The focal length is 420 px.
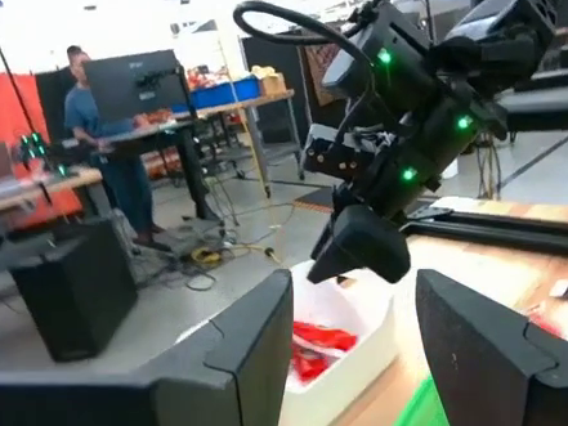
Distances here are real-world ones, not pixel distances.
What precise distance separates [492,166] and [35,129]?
3.33 metres

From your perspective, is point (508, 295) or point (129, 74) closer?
point (508, 295)

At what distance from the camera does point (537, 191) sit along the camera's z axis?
9.509ft

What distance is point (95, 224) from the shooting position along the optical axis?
8.334 feet

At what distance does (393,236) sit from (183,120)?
320.2 centimetres

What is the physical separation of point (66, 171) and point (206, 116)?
1.30 meters

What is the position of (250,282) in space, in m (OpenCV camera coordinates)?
(-0.210, 0.450, 2.725)

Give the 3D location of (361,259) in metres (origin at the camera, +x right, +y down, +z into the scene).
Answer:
(0.058, 0.034, 0.306)

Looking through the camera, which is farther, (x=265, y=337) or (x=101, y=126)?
(x=101, y=126)

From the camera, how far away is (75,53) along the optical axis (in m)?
3.24

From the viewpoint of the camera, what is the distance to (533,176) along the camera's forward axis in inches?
124.87

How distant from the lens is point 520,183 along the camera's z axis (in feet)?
10.21

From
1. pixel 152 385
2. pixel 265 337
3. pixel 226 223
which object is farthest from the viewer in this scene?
pixel 226 223

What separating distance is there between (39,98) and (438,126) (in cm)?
359.9

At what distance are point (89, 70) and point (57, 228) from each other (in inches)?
43.62

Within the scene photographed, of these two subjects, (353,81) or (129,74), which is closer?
(353,81)

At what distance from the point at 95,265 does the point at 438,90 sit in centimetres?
244.1

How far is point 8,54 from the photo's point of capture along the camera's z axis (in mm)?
3959

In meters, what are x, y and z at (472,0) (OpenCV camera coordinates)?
(0.425, -0.480, 0.903)

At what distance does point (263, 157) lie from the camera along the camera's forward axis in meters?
4.71

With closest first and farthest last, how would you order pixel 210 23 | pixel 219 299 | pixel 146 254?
pixel 219 299, pixel 146 254, pixel 210 23

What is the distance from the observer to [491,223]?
646 millimetres

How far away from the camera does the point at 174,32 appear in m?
4.53
